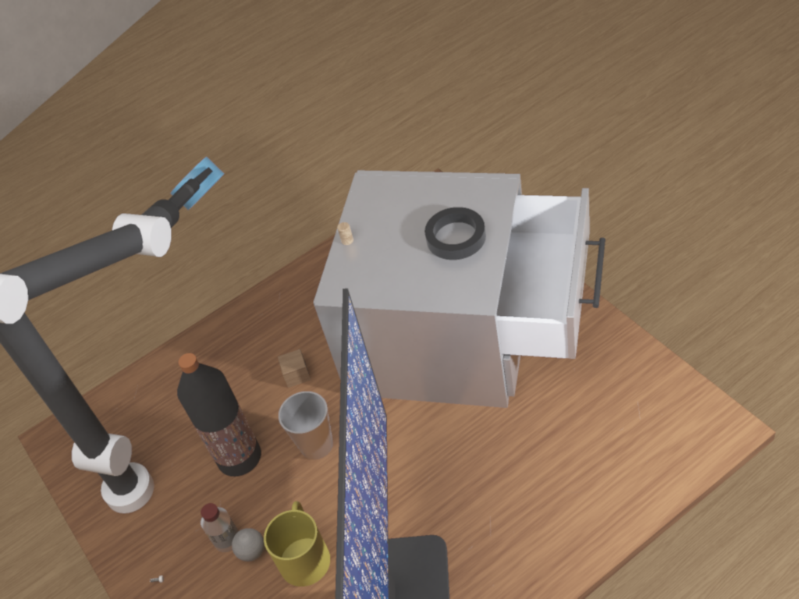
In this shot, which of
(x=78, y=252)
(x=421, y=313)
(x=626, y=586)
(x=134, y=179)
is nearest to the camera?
(x=78, y=252)

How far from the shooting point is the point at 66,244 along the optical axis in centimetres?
358.1

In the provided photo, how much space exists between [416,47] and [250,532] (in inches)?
105.65

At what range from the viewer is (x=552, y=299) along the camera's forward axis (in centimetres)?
184.1

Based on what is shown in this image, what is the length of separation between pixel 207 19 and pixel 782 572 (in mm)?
3241

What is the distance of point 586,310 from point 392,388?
0.424 meters

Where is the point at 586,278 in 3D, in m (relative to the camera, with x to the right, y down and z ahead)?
(0.580, -0.067, 3.102)

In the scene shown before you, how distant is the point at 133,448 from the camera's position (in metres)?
1.960

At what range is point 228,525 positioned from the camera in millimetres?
1738

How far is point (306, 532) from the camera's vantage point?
175.0 cm

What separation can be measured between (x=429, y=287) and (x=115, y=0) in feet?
10.309

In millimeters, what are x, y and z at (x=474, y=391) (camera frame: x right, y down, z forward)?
(139, 172, 1862)

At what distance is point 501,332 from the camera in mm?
1737

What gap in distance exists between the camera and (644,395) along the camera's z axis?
6.075 ft

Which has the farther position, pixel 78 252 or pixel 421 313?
pixel 421 313

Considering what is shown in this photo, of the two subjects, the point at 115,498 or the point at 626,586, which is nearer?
the point at 115,498

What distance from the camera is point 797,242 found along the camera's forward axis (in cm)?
305.9
